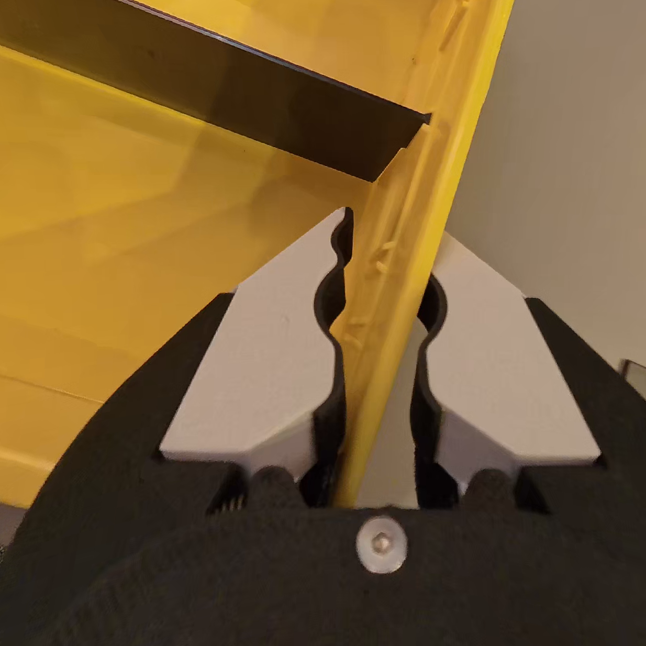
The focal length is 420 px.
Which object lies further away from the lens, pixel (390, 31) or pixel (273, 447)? That's pixel (390, 31).
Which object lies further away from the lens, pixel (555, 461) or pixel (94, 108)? That's pixel (94, 108).
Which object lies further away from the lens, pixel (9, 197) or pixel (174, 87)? That's pixel (9, 197).
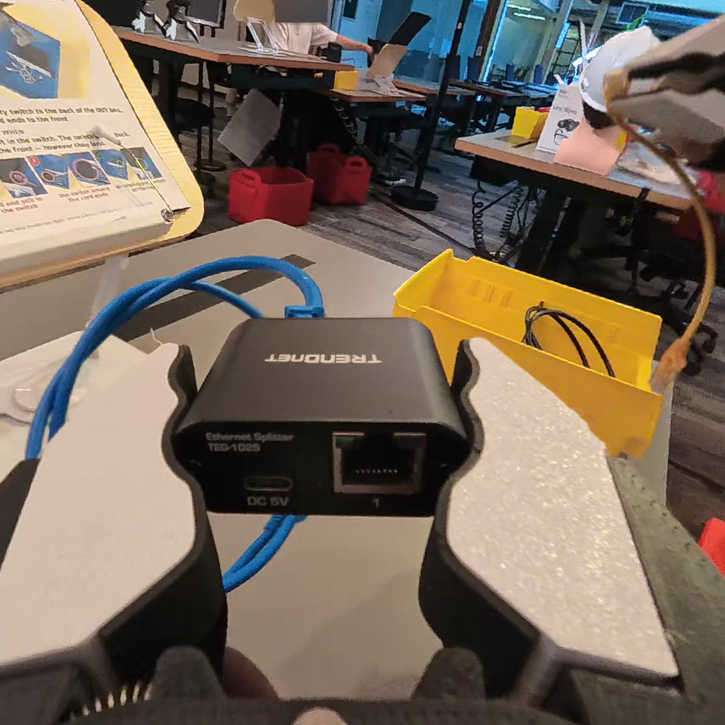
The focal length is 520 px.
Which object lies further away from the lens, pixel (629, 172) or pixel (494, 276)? That's pixel (629, 172).
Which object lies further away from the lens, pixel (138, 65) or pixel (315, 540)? That's pixel (138, 65).
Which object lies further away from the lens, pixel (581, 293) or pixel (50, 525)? That's pixel (581, 293).
